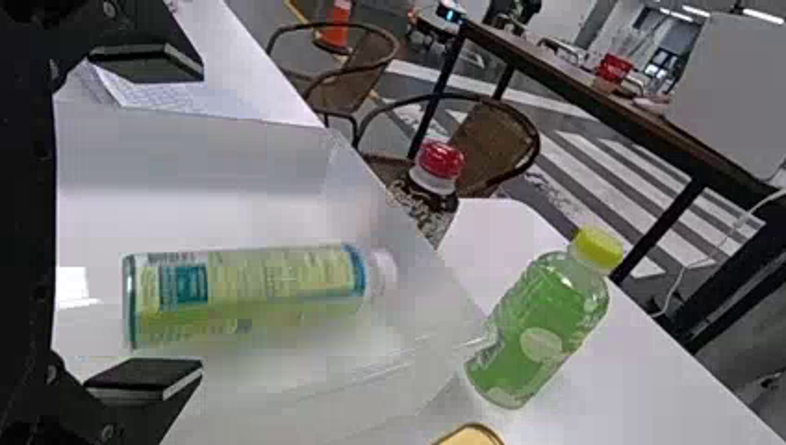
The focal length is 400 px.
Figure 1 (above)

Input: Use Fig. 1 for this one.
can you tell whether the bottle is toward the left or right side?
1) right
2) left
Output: 1
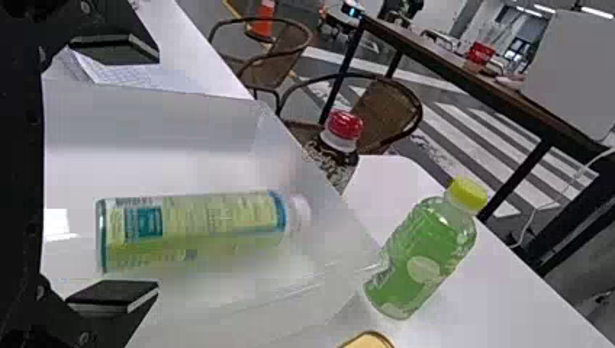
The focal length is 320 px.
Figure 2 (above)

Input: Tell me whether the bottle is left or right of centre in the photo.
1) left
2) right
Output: 2
